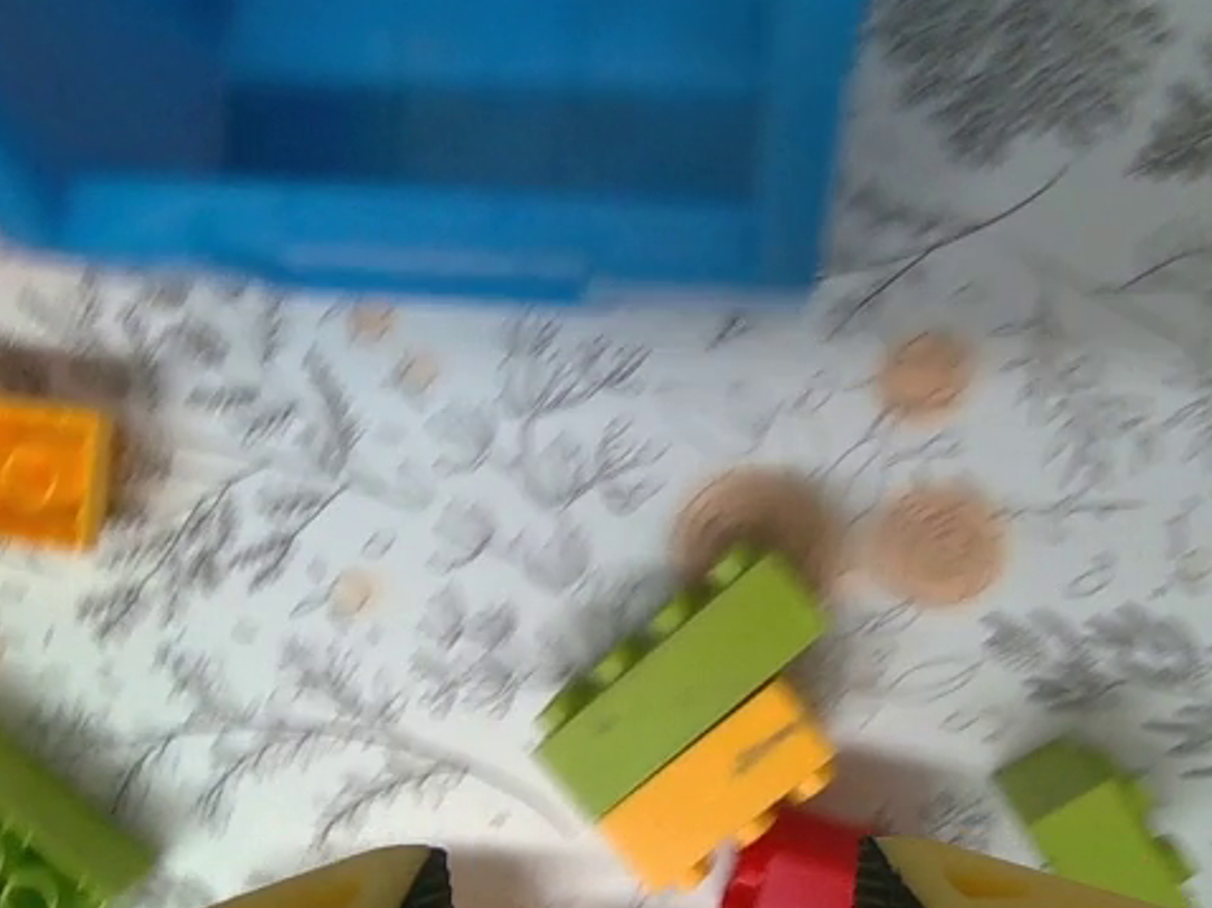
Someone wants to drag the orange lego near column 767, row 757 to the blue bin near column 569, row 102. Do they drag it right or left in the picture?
Left
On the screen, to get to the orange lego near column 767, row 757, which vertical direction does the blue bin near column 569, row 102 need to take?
Down
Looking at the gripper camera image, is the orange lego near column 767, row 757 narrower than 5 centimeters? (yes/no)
Yes
